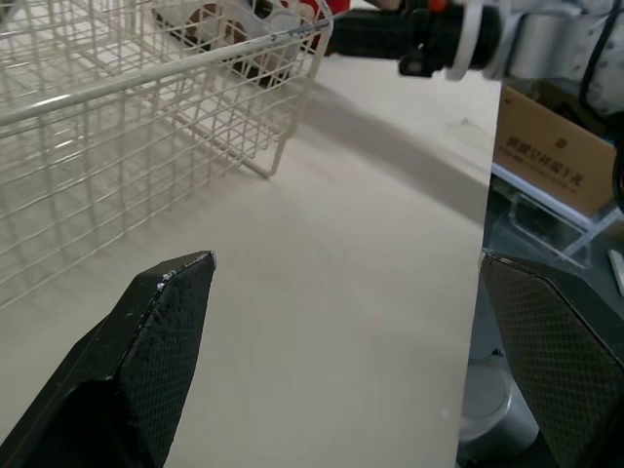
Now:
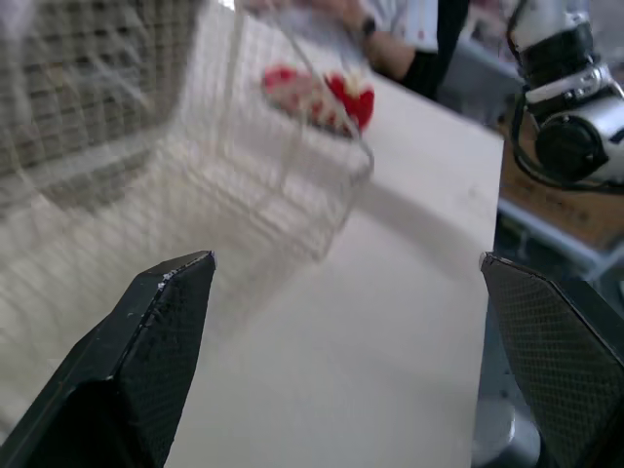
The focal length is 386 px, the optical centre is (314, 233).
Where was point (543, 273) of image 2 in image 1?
on the gripper
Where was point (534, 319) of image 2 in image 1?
on the gripper
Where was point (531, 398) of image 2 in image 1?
on the gripper
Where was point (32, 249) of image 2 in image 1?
out of view
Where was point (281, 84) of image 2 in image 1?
out of view
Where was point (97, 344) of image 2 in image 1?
on the gripper
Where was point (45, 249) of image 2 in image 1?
out of view
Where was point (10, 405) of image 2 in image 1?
out of view
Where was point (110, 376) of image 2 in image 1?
on the gripper
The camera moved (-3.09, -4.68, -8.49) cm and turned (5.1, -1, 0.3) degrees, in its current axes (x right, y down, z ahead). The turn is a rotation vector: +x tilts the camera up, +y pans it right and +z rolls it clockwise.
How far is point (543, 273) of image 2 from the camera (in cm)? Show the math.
Same point in image 1: it moves with the camera, so can't triangulate
Depth by eye ≈ 7.8 cm
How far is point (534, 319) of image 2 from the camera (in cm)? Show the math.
Same point in image 1: it moves with the camera, so can't triangulate
Depth by eye ≈ 7.9 cm
